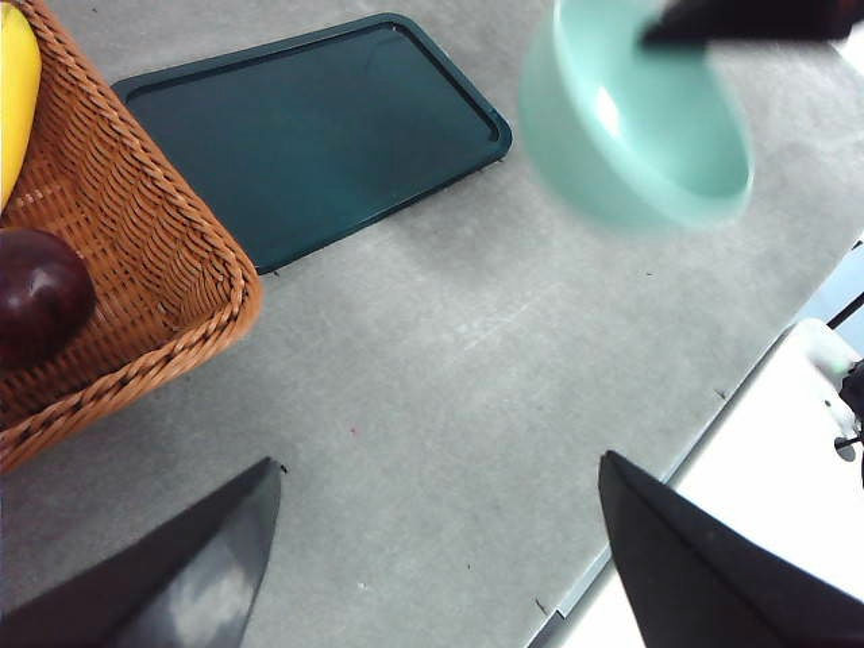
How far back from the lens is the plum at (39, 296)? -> about 26.3 cm
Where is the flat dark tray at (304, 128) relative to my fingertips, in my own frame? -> 9.9 cm left / 4.9 cm up / 35.3 cm forward
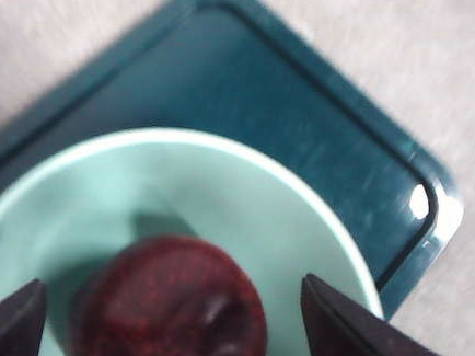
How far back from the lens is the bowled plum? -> about 13.4 cm
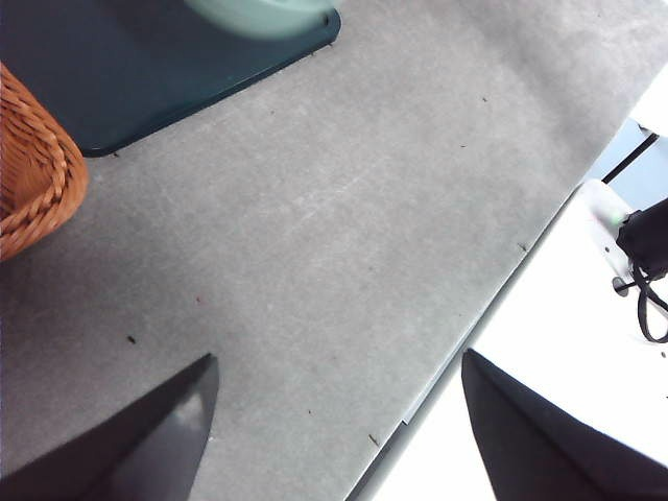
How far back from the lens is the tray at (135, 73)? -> about 33.1 cm
